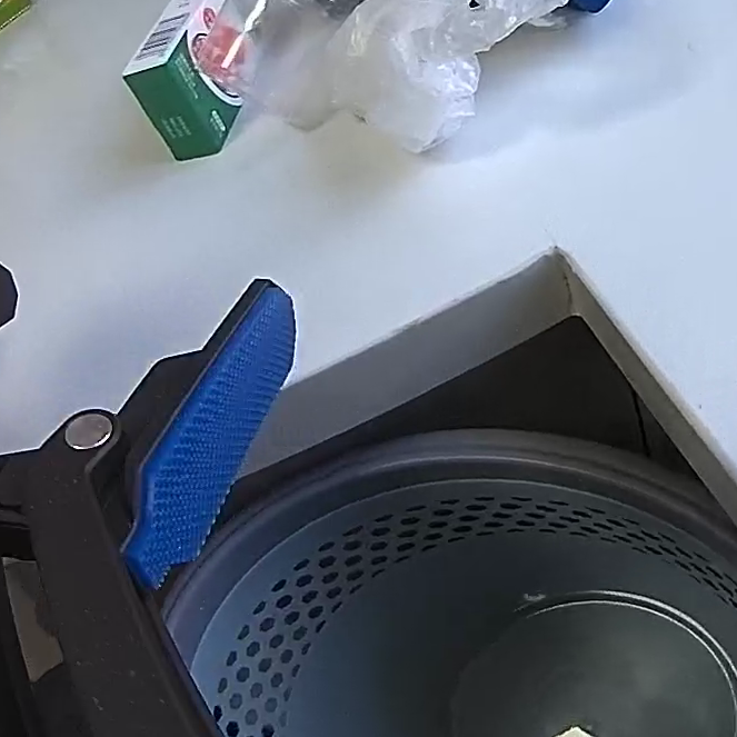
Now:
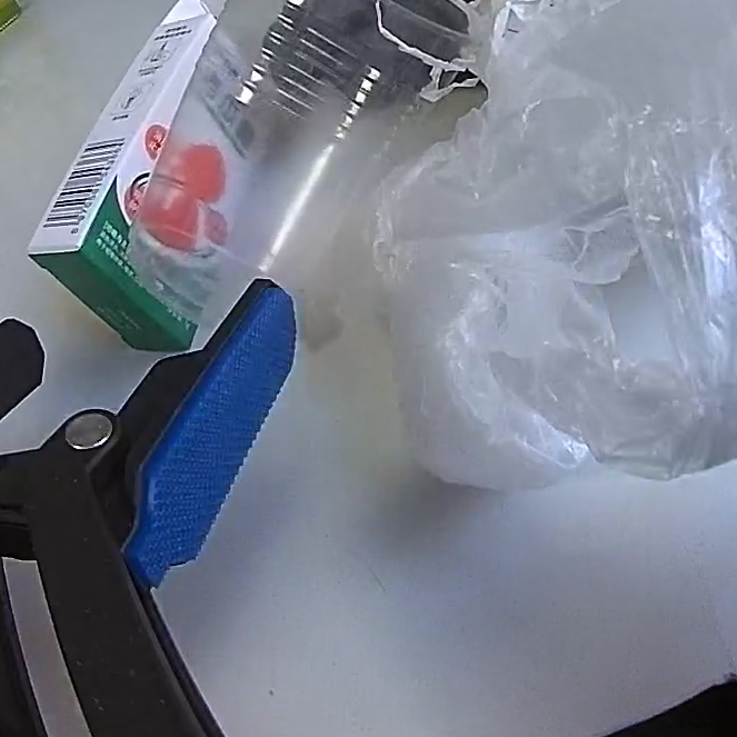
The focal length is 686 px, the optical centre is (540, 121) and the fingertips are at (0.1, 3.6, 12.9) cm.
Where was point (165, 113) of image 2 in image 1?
[214, 3]
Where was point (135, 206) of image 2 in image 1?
[196, 50]
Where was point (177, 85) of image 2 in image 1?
out of view
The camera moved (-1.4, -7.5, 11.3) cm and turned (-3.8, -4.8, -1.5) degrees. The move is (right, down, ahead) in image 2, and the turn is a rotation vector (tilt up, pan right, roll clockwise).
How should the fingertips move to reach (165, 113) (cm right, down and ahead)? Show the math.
Same point in image 1: (214, 3)
Lens distortion: too large to triangulate
Estimated depth ≈ 18.0 cm
Right of the camera ≈ -11.0 cm
Down from the camera ≈ -0.2 cm
Offset = (right, down, depth) - fingertips = (-11.0, -0.2, 18.0) - (0.1, 3.6, 12.9) = (-11.1, -3.8, 5.1) cm
Is that point where the fingertips would close? no
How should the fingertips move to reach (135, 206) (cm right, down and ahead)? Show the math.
Same point in image 1: (196, 50)
Lens distortion: too large to triangulate
Estimated depth ≈ 16.2 cm
Right of the camera ≈ -11.0 cm
Down from the camera ≈ 2.3 cm
Offset = (right, down, depth) - fingertips = (-11.0, 2.3, 16.2) - (0.1, 3.6, 12.9) = (-11.1, -1.3, 3.3) cm
Is that point where the fingertips would close? no
